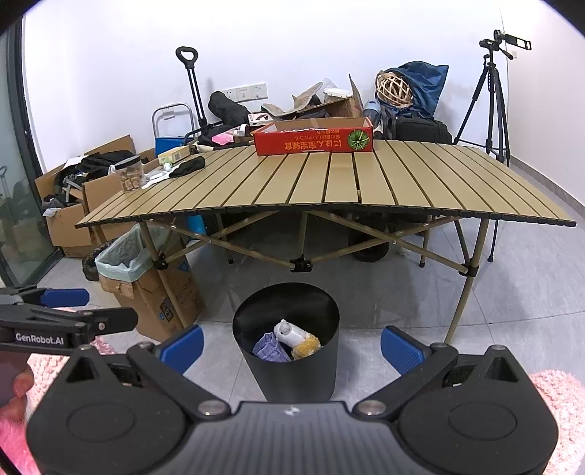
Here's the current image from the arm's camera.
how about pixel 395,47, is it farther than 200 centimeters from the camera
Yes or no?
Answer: No
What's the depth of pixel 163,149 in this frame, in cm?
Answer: About 141.1 centimeters.
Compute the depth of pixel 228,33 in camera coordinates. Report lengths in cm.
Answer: That's 107.4 centimeters.
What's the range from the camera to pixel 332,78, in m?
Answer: Roughly 1.189 meters from the viewpoint.
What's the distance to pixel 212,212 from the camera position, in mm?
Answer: 477 millimeters, roughly.
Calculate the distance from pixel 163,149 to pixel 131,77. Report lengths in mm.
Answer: I'd say 624 millimeters.
